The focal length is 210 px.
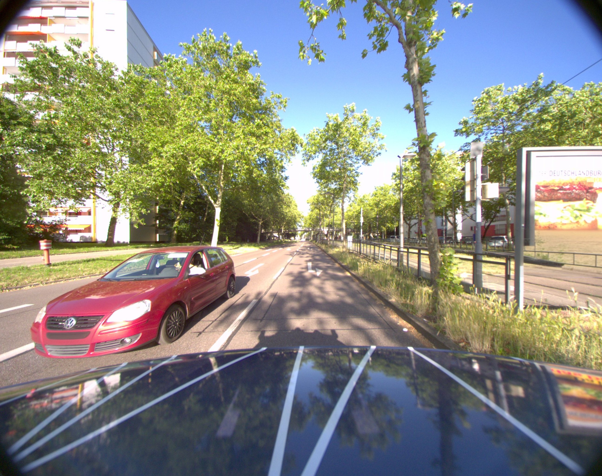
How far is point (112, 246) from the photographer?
21912 millimetres

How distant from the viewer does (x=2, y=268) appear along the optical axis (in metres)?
10.0

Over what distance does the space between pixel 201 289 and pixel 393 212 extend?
156ft

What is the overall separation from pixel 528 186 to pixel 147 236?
158 feet

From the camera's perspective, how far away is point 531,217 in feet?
10.4

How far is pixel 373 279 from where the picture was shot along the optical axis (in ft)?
24.4

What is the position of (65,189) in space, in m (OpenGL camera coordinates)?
(-15.66, 3.38, -14.00)

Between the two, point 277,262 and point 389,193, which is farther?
point 389,193

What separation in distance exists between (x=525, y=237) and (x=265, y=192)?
87.9 feet

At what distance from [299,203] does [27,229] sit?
64.9 meters

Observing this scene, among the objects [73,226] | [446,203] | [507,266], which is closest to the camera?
[507,266]

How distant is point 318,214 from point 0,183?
4736cm

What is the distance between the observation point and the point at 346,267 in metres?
10.5

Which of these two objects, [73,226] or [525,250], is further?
[73,226]

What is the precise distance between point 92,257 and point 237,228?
39.7 metres

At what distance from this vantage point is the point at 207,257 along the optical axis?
4950 mm

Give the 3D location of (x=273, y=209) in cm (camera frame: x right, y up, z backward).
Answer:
(-602, 636, -4431)

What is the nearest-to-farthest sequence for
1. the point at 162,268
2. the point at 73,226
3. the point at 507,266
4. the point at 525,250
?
the point at 525,250 → the point at 507,266 → the point at 162,268 → the point at 73,226

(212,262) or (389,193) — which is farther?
(389,193)

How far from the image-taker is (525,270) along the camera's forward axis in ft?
10.5

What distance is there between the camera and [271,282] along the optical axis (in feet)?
27.0

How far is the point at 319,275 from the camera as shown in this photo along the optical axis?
370 inches

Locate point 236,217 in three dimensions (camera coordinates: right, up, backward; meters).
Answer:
(-14.53, 4.91, -46.40)
